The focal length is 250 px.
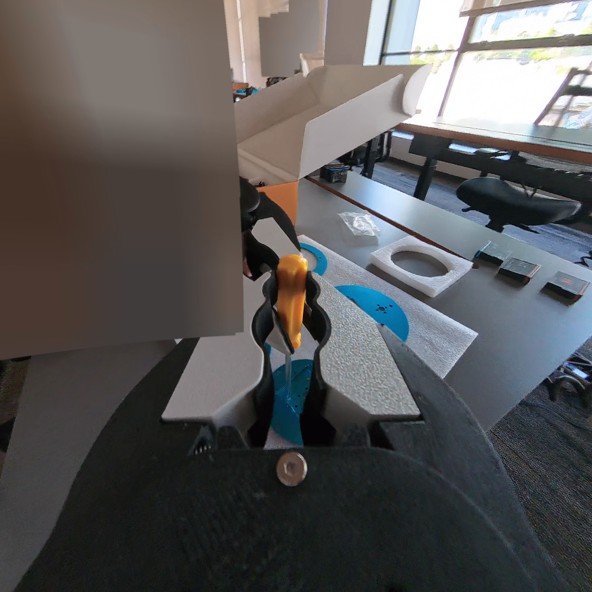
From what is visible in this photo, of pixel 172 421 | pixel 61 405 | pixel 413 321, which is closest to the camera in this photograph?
pixel 172 421

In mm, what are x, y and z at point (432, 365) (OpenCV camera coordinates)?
(142, 72, 260)

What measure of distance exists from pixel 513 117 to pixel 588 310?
352.6 centimetres

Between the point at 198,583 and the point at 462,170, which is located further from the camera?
the point at 462,170

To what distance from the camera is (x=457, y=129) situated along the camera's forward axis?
1144mm

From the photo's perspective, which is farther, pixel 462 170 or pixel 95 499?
pixel 462 170

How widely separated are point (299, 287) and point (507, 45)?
401.8 cm

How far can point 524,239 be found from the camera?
1.99 m

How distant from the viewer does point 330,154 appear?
0.46 m

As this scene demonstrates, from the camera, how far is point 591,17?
2.02m

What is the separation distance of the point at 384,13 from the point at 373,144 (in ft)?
9.66

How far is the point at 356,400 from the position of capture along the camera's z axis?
67mm

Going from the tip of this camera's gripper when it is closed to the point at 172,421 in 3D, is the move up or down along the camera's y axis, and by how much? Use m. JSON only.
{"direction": "down", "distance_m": 0.045}

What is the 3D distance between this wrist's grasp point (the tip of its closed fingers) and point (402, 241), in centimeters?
35.1

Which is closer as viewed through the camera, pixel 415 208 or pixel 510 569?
pixel 510 569

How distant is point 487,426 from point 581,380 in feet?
4.14

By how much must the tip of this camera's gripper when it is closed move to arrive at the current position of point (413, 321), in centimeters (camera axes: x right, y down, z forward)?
(14.6, 4.4, 15.3)

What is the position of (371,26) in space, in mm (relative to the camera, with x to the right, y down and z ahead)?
(978, -3517, 3236)

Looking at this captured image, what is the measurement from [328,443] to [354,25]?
5020 millimetres

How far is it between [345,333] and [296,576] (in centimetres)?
6.3

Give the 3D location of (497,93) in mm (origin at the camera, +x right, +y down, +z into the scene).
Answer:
(2162, -2172, 2661)

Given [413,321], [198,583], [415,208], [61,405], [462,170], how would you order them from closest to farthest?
[198,583]
[61,405]
[413,321]
[415,208]
[462,170]

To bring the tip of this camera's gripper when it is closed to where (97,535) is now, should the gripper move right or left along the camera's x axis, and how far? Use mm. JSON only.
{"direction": "left", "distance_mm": 32}

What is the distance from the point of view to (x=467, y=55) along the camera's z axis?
2759mm

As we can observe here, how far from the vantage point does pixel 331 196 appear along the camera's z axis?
63.4 centimetres

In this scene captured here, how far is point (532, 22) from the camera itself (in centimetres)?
228.8

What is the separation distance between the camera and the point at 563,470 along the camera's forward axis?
0.80 m
